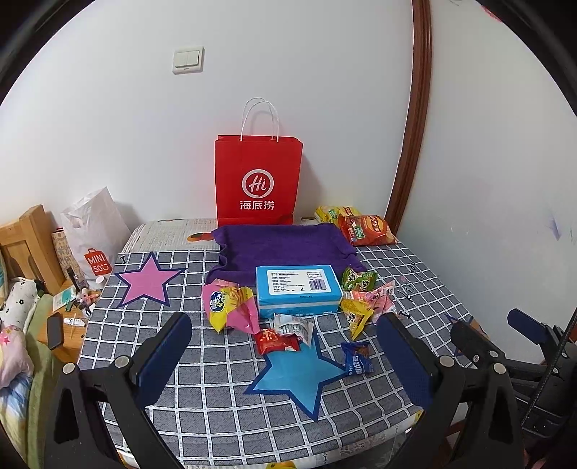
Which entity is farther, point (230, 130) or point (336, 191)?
point (336, 191)

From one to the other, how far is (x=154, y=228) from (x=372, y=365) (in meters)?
0.697

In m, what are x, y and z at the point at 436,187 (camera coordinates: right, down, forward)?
(0.556, -0.230, 0.639)

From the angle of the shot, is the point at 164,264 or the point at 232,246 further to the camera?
the point at 232,246

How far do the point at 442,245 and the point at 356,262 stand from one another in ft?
1.350

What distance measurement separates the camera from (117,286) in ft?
1.320

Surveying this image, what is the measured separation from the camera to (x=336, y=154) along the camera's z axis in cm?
69.4

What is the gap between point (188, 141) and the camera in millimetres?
556

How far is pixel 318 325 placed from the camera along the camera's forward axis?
40.2 centimetres

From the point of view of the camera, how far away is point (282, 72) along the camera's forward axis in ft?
1.623

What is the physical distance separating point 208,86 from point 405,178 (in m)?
0.786

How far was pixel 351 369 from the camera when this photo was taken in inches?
12.18

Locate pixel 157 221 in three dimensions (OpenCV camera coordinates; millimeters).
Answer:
(-430, -97, 660)

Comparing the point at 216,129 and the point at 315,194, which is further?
the point at 315,194

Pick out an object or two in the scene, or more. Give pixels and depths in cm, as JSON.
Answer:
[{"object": "purple cloth", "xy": [285, 249], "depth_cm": 59.2}, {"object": "crumpled white wrapper", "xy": [294, 327], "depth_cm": 34.9}, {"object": "yellow-and-pink bag", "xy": [231, 307], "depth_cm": 35.2}, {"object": "table", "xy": [224, 408], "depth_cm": 24.4}, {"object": "red packet", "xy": [276, 342], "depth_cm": 33.9}, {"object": "red paper bag", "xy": [258, 180], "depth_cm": 56.6}]

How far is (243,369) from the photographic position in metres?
0.304

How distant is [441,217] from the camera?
63.8 centimetres

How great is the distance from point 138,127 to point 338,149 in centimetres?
65.7
